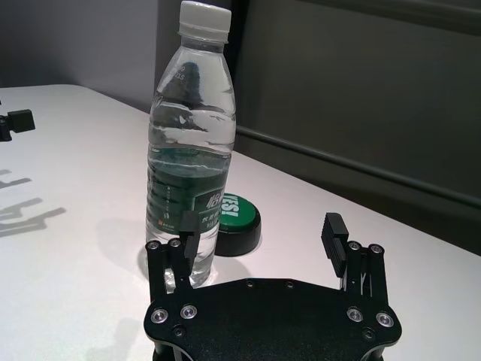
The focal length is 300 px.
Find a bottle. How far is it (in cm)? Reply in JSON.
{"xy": [192, 112], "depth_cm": 16.9}
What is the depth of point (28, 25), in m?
0.72
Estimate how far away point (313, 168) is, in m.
0.92
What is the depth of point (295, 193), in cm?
43.3
